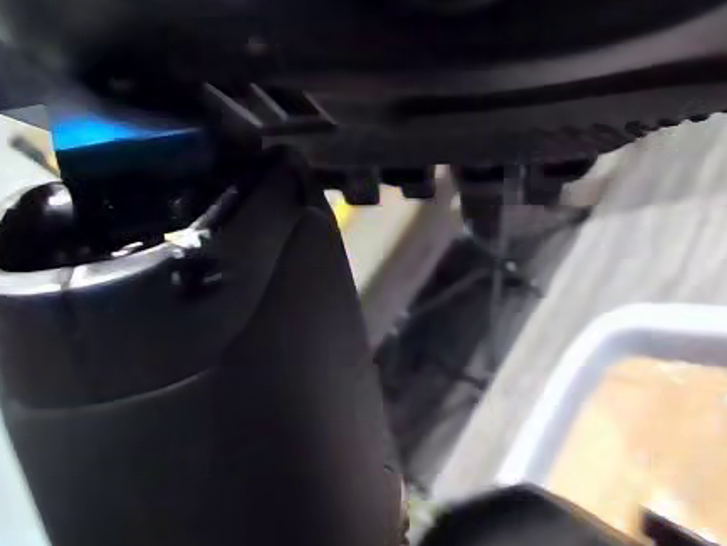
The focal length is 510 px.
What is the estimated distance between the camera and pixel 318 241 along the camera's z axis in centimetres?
7.0

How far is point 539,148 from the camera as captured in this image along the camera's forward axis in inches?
2.91

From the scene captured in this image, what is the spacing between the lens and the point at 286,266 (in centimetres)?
6.6

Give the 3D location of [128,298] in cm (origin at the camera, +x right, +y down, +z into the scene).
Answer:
(-2.4, 0.2, 5.4)

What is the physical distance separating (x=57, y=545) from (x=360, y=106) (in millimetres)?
65

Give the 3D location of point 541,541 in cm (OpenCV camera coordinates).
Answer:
(5.8, 8.8, 16.9)

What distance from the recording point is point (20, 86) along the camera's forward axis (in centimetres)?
6.3

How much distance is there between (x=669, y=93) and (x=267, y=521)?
0.242 feet

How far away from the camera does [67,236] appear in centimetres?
6.4

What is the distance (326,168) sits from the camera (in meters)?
0.080

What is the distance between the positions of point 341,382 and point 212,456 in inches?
0.78

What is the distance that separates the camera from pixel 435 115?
6.4cm

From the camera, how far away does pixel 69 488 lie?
62 millimetres

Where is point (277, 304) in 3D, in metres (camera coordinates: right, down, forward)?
(-0.011, 0.004, 0.064)

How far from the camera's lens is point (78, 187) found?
62mm

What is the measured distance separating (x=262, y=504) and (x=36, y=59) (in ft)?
0.193

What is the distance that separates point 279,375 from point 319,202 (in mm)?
24

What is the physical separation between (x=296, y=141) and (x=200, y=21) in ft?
0.072
